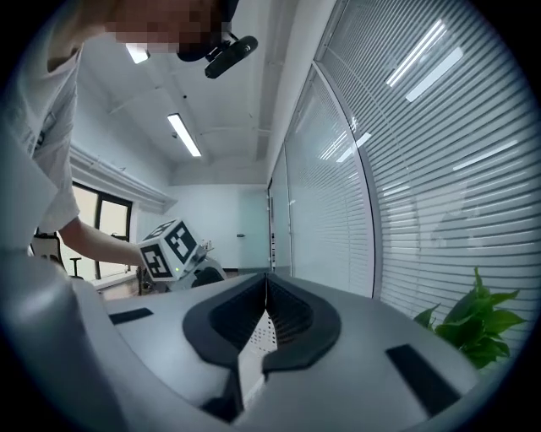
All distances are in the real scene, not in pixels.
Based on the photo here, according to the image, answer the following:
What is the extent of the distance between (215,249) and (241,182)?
2025 millimetres

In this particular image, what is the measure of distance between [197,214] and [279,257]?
2650 millimetres

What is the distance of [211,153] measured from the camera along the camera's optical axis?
11.087 ft

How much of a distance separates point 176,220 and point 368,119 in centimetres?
73.2

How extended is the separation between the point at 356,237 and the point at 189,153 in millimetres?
4177

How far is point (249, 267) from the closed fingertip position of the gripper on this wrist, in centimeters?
354.8

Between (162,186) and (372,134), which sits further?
(162,186)

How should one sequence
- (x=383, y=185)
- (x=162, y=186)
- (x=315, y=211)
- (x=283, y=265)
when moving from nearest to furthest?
(x=383, y=185) < (x=315, y=211) < (x=283, y=265) < (x=162, y=186)

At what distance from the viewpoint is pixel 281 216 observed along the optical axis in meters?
1.993

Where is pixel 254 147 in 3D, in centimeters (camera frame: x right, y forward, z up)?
(-42.6, 318.5, 178.2)

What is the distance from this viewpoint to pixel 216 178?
3.543 metres

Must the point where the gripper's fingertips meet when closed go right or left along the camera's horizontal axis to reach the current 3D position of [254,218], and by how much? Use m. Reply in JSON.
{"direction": "left", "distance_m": 0.457}

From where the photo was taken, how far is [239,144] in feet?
10.468

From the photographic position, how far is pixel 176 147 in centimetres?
272.2

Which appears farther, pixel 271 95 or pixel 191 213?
pixel 191 213

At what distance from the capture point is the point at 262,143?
3.205m

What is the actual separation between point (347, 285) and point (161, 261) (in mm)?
751

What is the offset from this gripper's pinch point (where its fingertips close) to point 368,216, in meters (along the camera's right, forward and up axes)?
(0.382, 0.313, 0.042)

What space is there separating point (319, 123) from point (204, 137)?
307.1 cm

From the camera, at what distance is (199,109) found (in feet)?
6.182

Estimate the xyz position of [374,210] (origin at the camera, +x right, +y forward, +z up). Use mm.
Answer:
(394, 411, 12)

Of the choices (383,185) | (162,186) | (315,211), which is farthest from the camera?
(162,186)

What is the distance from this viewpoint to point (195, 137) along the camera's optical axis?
2.452 m

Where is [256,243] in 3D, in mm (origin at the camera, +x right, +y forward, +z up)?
(-389, 3423, -816)

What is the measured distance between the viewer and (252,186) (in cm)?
364.0

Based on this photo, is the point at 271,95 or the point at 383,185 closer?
the point at 383,185

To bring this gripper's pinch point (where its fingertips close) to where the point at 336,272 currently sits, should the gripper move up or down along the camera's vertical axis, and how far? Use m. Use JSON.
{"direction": "down", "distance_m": 0.283}
